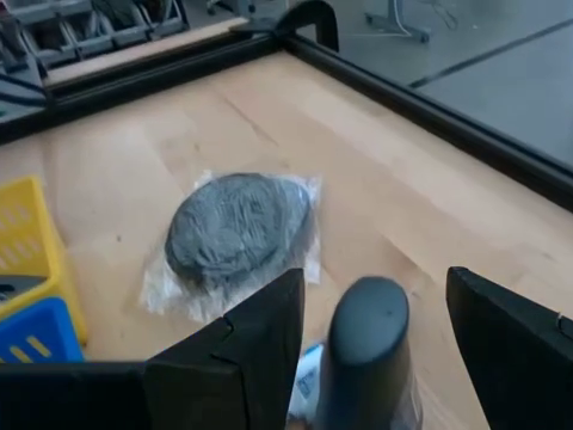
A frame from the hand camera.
Please estimate the fingertips' distance from the yellow bin at (7,244). Answer in a sentence.
Measured at the fingertips, my distance to the yellow bin at (7,244) is 26.1cm.
Please estimate the fingertips' distance from the blue bin at (31,338). Answer in a sentence.
Measured at the fingertips, my distance to the blue bin at (31,338) is 16.0cm.
